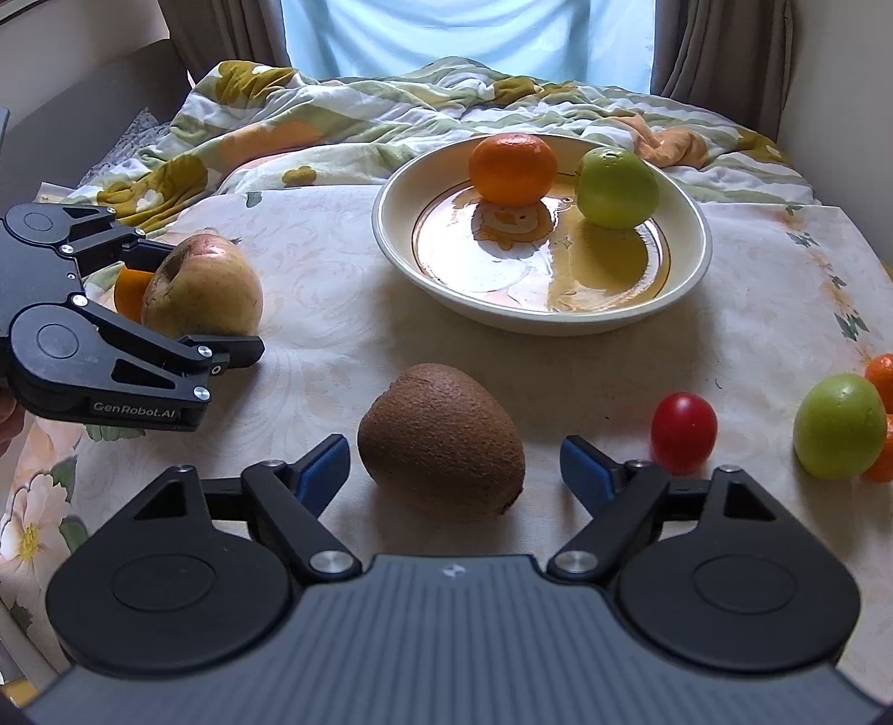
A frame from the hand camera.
> If I want a cropped picture showing the small orange fruit seen at (129, 293) without the red cherry tomato seen at (684, 432), should I cut from the right or left side?
A) left
B) right
B) right
> Would a line sliding down from the top of the photo reach the red cherry tomato seen at (684, 432) before the green apple?
A) no
B) yes
A) no
> With focus locked on the small orange fruit seen at (129, 293), does the brown kiwi sit in front of the focus or behind the focus?
A) in front of the focus
B) behind the focus
A) in front of the focus
> In a depth map where nearer surfaces are rendered brighter, which of the small orange fruit seen at (129, 293) or the brown kiwi would appear brighter?
A) the small orange fruit
B) the brown kiwi
B) the brown kiwi
> If every pixel's x were replaced by width minus x, which side would the green apple land on, left or right?
A) right
B) left
B) left
> Want the small orange fruit seen at (129, 293) closer to the image centre? Push it from which side, left or right?
A) left
B) right
A) left
